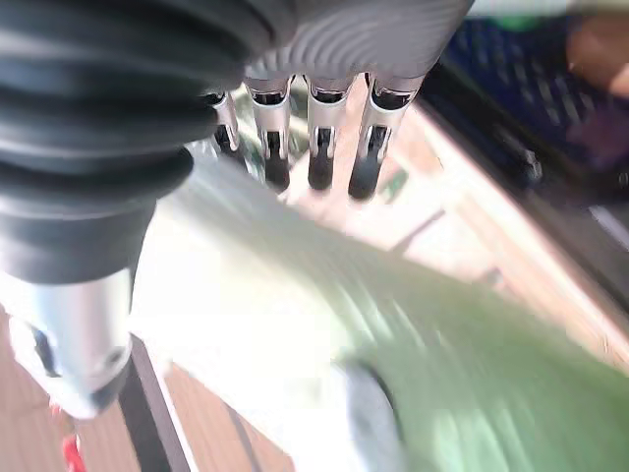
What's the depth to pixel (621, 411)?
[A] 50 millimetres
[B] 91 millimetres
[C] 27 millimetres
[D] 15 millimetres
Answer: [B] 91 millimetres
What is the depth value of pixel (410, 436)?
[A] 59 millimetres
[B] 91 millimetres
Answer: [B] 91 millimetres
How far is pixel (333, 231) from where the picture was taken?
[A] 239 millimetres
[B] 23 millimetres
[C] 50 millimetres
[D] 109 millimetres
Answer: [D] 109 millimetres
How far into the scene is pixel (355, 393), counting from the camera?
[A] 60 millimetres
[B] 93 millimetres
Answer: [B] 93 millimetres
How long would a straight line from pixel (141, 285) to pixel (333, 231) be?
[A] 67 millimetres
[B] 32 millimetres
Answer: [A] 67 millimetres
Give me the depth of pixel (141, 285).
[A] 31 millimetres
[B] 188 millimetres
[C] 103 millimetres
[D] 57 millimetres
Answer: [C] 103 millimetres
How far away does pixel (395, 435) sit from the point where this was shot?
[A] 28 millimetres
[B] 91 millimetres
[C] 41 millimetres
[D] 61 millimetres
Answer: [B] 91 millimetres
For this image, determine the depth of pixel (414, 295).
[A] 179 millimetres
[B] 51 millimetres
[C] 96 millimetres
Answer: [C] 96 millimetres
